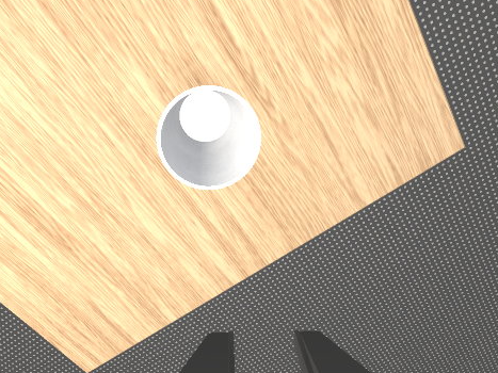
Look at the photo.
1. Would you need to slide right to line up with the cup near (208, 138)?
Nope.
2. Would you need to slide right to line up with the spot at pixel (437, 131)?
Yep.
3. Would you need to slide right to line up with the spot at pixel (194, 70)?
Nope.
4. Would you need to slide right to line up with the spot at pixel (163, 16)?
Nope.
